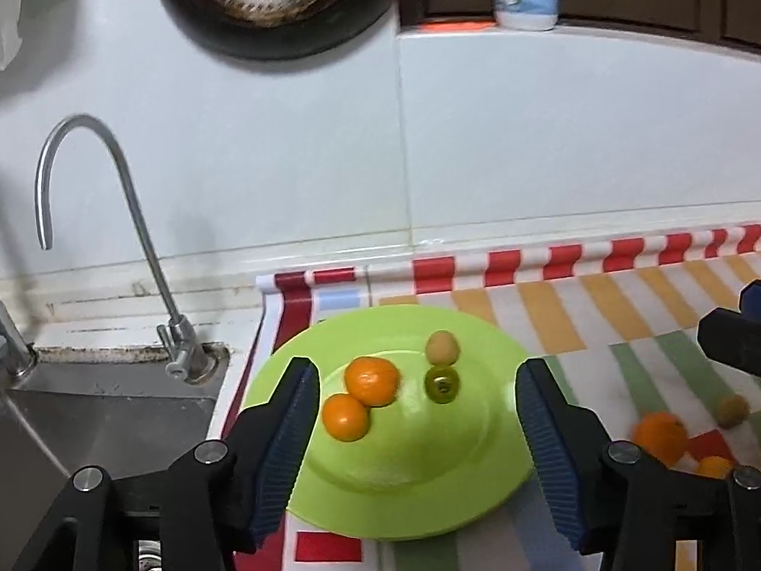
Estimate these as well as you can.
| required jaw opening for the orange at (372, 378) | 3.9 centimetres |
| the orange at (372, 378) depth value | 29.9 centimetres |
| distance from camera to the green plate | 26.5 centimetres |
